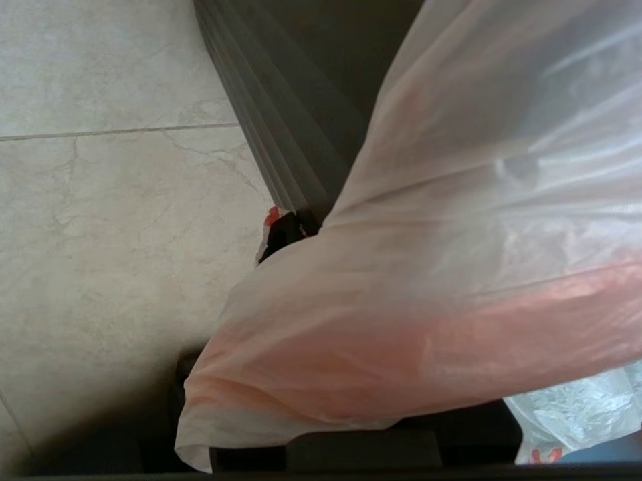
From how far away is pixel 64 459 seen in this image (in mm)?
479

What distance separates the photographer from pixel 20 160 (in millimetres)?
283

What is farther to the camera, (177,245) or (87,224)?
(177,245)

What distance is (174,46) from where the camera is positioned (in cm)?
27.8

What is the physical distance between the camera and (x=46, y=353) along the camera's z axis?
40.9cm

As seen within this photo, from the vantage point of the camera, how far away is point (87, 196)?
1.069 ft

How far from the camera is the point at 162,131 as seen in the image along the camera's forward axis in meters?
0.321

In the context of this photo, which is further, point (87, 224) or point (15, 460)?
point (15, 460)

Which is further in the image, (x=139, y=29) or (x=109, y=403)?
(x=109, y=403)

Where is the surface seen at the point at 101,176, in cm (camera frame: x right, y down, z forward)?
(-16.9, -4.9, 32.2)

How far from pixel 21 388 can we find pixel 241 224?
288 millimetres

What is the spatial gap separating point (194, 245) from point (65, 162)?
0.487 ft

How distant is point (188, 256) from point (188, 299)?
0.059 meters

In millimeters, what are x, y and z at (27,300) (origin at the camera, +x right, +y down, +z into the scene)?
(-260, 53, 361)

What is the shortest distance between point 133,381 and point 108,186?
27.5cm

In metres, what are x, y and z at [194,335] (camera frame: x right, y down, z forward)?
(-0.150, 0.111, 0.495)

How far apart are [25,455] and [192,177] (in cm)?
42.4

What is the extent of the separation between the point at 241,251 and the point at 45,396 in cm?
26.9

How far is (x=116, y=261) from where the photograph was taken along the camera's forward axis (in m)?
0.381

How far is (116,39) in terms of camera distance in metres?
0.260

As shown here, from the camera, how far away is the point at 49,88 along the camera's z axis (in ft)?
0.859

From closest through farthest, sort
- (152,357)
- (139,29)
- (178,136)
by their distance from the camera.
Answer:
(139,29) → (178,136) → (152,357)

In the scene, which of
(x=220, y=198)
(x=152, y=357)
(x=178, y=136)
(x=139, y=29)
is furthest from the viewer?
(x=152, y=357)
